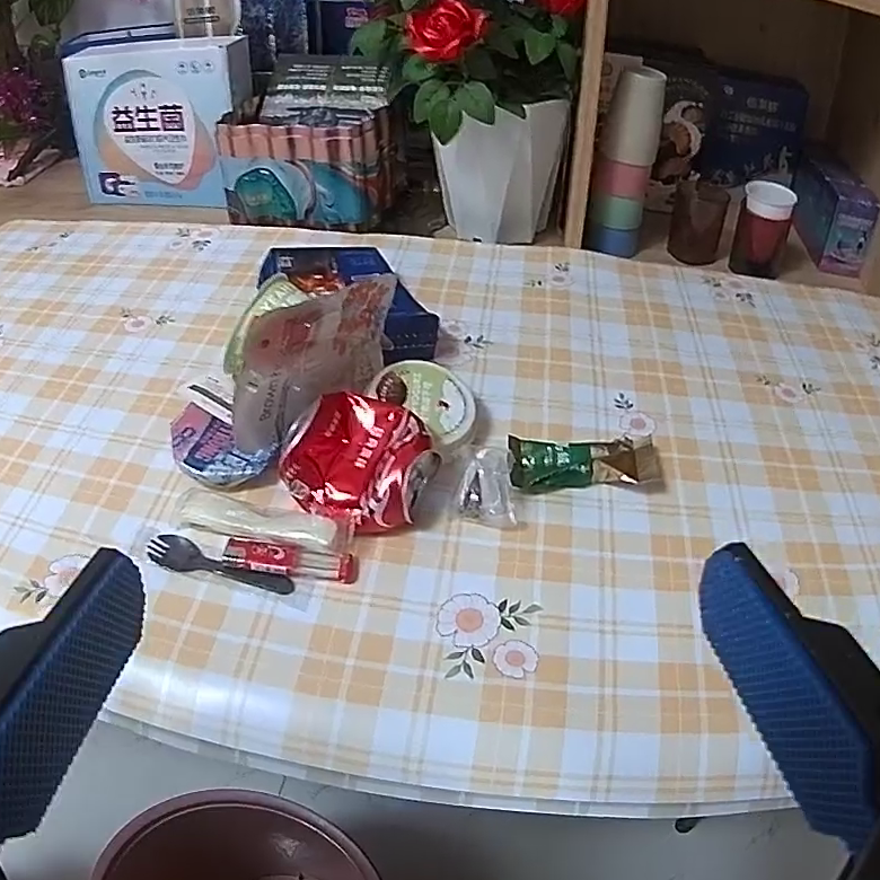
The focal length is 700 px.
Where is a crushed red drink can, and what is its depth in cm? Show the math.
Position in the image: (357, 460)
Opposite edges: (290, 433), (423, 486)
Apparent size = sqrt((423 - 290)^2 + (486 - 433)^2) = 143 px
Real size ≈ 9.6 cm
Depth = focal length * real size / apparent size = 700 * 9.6 / 143 = 47.0 cm
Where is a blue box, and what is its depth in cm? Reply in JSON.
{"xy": [833, 211], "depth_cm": 78.4}
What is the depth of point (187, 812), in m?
0.49
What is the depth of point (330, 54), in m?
0.95
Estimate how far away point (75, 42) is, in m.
1.01
